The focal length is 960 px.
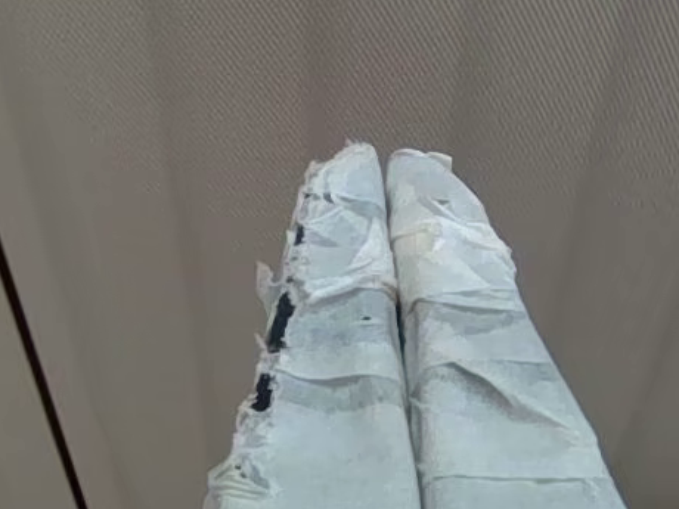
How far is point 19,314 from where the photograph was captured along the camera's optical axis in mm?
349

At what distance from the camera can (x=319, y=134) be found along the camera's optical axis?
0.955 feet

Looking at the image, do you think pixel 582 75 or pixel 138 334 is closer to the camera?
pixel 582 75

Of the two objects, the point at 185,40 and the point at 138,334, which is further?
the point at 138,334

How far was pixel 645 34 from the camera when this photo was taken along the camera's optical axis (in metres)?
0.27

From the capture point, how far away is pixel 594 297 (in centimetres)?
34.6

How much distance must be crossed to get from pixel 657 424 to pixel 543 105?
178 mm

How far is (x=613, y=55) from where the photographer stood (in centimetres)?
27.5

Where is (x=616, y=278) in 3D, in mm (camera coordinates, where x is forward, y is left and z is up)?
(341, -97, -8)

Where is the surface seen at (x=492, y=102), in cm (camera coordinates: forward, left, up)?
(28.5, -4.5, 4.5)

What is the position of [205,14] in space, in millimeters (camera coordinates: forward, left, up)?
(260, 36, 66)

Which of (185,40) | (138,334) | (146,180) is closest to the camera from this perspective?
(185,40)

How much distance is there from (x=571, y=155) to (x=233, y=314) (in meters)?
0.13

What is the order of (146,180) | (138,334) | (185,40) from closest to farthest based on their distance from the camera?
(185,40)
(146,180)
(138,334)

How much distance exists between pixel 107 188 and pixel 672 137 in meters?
0.18

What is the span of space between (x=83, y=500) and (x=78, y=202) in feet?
0.65

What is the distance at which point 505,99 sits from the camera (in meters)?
0.28

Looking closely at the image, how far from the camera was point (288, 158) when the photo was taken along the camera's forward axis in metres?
0.30

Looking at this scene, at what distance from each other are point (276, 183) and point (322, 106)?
0.108 feet

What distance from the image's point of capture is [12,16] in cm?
25.8

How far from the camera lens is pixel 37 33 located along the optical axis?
0.26m

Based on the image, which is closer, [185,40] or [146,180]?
[185,40]

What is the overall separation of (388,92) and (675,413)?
0.20 m
